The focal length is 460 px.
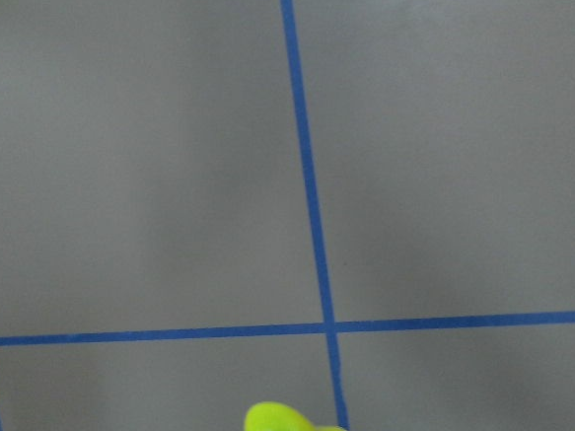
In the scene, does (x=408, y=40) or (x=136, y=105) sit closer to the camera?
(x=408, y=40)

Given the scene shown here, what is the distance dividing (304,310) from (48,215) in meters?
0.271

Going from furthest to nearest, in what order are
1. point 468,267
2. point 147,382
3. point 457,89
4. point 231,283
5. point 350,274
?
point 147,382, point 231,283, point 350,274, point 468,267, point 457,89

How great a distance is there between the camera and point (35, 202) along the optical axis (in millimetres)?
455

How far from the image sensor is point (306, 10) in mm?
359

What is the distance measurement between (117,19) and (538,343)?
0.446 m

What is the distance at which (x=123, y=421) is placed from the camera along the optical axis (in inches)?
18.90

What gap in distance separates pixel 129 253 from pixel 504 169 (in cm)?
33.9

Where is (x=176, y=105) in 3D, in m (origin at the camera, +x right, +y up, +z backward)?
(-0.098, 0.097, -0.400)

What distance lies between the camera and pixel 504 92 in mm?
336

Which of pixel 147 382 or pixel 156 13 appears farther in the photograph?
pixel 147 382

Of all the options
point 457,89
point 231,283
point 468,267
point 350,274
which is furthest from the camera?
point 231,283

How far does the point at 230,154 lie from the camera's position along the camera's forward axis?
0.397 metres

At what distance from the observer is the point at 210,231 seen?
415 millimetres

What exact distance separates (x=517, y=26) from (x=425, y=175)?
12.3 cm

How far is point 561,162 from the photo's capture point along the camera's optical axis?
0.336m

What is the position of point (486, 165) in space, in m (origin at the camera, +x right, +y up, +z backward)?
(0.153, 0.039, -0.349)

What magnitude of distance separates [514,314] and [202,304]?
27.0 cm

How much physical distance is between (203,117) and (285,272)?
154 mm

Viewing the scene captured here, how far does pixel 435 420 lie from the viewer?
39.7cm

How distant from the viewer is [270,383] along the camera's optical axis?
1.407ft

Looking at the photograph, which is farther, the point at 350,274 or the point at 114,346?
the point at 114,346

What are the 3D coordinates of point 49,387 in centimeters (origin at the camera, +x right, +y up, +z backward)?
(-26.0, -18.8, -49.6)
